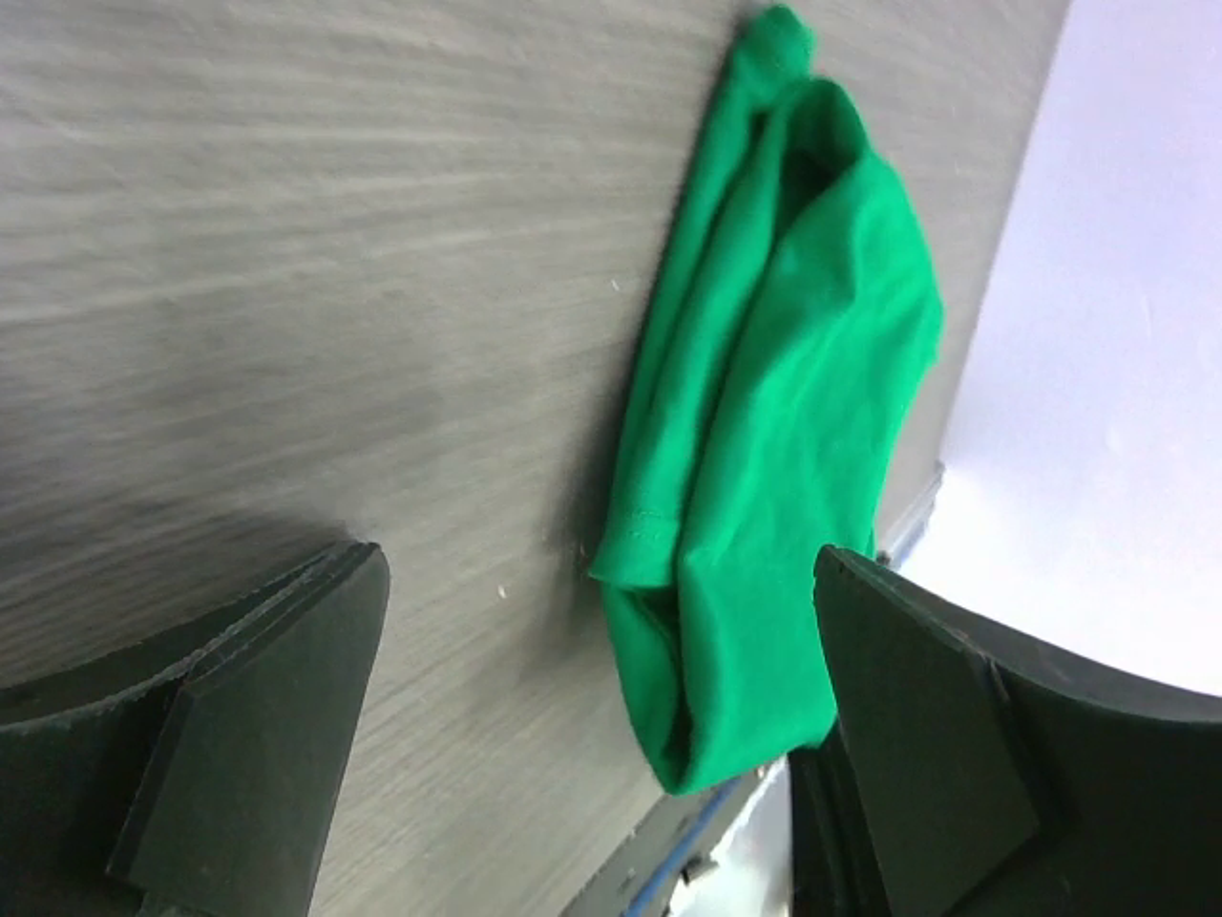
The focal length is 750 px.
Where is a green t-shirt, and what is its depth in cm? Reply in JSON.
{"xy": [795, 310], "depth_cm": 21.1}
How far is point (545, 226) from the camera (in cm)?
16.8
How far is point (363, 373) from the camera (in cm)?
13.9
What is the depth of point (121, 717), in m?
0.07
